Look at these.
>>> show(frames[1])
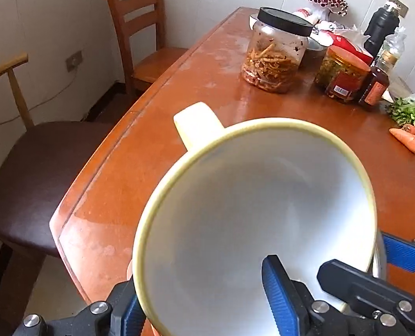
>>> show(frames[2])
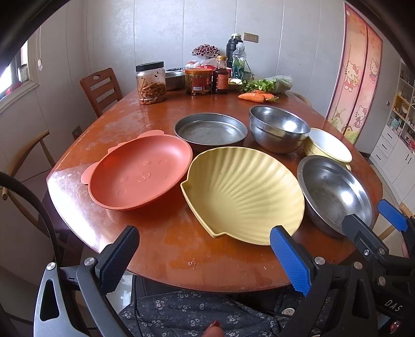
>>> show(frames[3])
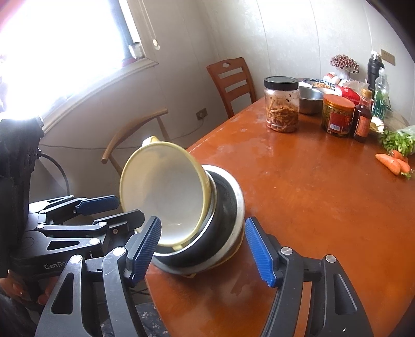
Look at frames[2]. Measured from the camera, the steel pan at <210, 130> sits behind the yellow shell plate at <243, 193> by 120 mm.
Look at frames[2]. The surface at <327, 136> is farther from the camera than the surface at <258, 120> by 42 mm.
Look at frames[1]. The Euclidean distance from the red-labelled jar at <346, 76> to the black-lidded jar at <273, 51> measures 176 mm.
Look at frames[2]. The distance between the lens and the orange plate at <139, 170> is 227 mm.
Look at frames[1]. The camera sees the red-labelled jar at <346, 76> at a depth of 399 mm.
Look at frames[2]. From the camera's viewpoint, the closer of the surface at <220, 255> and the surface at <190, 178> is the surface at <220, 255>.
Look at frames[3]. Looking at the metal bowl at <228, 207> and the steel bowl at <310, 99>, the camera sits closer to the metal bowl.
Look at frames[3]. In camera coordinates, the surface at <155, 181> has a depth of 198 mm.
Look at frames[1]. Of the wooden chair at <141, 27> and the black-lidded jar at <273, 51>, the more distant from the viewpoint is the wooden chair.
